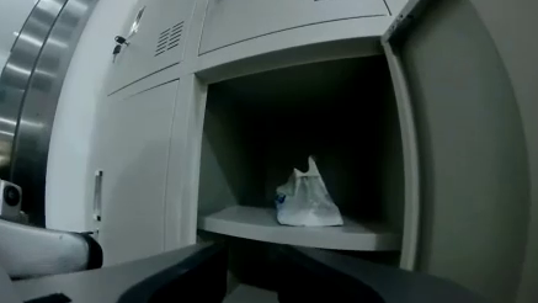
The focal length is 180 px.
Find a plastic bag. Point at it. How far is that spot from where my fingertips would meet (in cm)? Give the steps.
Where the fingertips would meet: at (242, 242), depth: about 10.7 cm
Plastic bag: at (307, 197), depth: about 24.2 cm
Forward = object depth - fingertip depth = 24.2 - 10.7 = 13.5 cm
Right of the fingertips: about 7.9 cm
Down from the fingertips: about 0.5 cm
Straight-line distance = sqrt(forward^2 + right^2 + down^2) = sqrt(13.5^2 + 7.9^2 + 0.5^2) = 15.6 cm
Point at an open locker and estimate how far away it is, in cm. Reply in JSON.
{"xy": [422, 149], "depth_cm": 12.8}
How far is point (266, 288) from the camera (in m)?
0.41
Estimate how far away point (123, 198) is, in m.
0.28
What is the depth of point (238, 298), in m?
0.36
